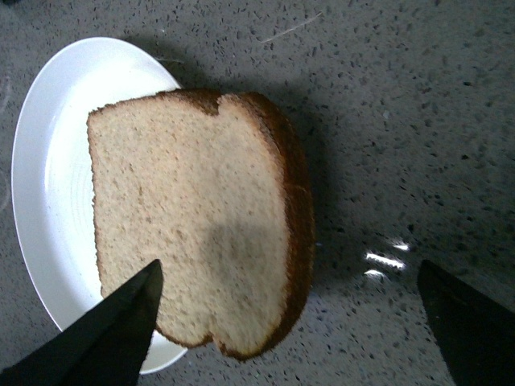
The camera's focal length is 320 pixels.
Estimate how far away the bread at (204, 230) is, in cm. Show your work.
True size ≈ 9.4 cm
Edges: (194, 90), (212, 340)
Size in pixels = √((212 − 194)² + (340 − 90)²) = 251 px
Distance = focal length × true size / size in pixels = 320 × 9.4 / 251 = 12.0 cm
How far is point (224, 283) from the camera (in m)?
0.12
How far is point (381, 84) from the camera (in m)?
0.12
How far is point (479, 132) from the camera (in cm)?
10.3
